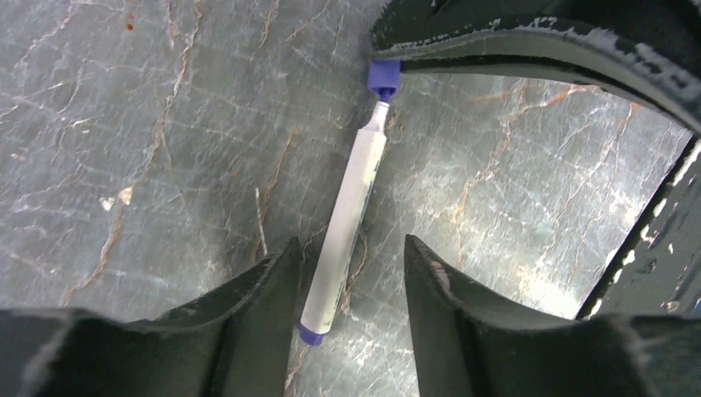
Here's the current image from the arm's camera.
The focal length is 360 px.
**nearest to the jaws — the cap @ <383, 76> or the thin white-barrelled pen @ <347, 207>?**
the thin white-barrelled pen

